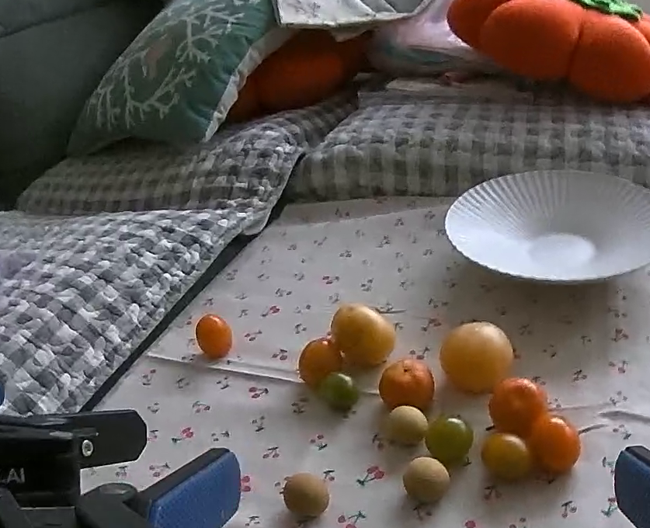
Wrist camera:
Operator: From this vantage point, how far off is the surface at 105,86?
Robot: It's roughly 853mm from the lens.
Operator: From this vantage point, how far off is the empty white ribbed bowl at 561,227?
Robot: It's roughly 535mm from the lens.
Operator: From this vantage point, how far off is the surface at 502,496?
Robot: It's roughly 310mm from the lens.
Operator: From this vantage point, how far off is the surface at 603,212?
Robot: It's roughly 522mm from the lens.
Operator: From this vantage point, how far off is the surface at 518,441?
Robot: It's roughly 314mm from the lens.
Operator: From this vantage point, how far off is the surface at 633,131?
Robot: It's roughly 586mm from the lens.
